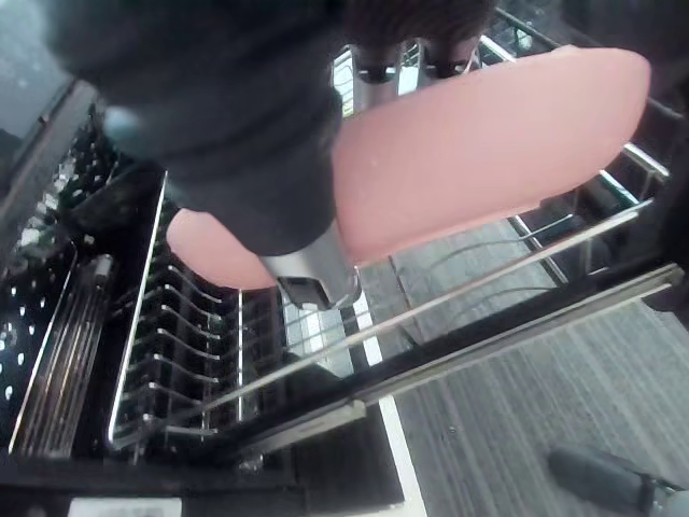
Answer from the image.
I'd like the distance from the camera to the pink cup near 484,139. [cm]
About 8 cm.
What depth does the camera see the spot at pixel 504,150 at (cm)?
8 cm.
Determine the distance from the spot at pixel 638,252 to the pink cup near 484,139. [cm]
Roughly 13 cm.
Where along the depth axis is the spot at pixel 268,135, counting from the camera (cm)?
Around 5 cm.
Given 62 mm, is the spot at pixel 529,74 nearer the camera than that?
No
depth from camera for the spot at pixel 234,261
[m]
Approximately 0.10 m.
